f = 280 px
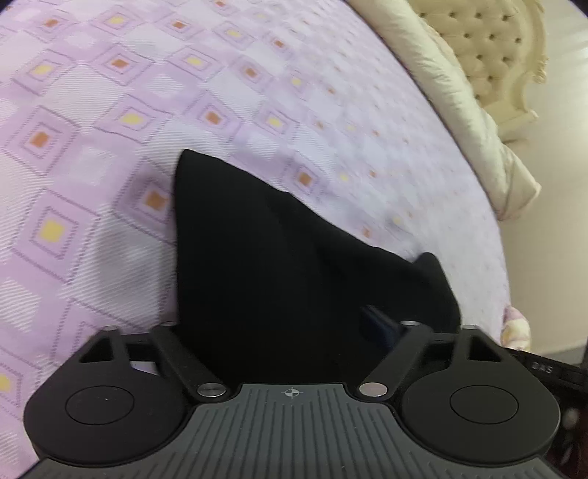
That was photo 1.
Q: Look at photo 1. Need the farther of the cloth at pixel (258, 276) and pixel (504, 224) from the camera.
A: pixel (504, 224)
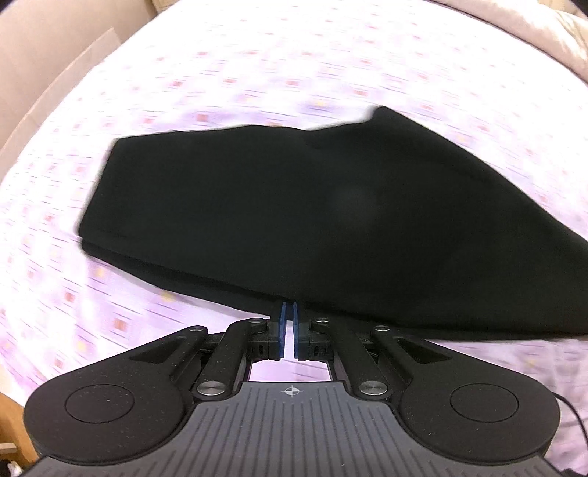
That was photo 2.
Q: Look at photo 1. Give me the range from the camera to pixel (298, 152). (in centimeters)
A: 22.7
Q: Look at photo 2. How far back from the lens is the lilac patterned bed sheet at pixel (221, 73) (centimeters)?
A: 29.5
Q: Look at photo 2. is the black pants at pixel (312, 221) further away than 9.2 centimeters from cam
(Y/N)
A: Y
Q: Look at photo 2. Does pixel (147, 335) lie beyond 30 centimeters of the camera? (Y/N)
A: N
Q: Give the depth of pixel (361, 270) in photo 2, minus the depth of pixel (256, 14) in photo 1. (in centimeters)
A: -7.4
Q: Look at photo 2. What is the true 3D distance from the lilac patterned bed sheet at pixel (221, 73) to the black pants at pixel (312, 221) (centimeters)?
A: 24.8
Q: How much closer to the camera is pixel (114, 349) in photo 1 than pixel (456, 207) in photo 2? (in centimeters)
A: 12.5
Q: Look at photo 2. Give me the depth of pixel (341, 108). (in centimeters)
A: 25.6
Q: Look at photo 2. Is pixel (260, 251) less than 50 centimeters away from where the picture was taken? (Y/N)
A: Y
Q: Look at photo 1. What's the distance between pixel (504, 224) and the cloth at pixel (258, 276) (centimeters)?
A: 138.7
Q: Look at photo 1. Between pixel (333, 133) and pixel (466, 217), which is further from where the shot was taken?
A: pixel (466, 217)
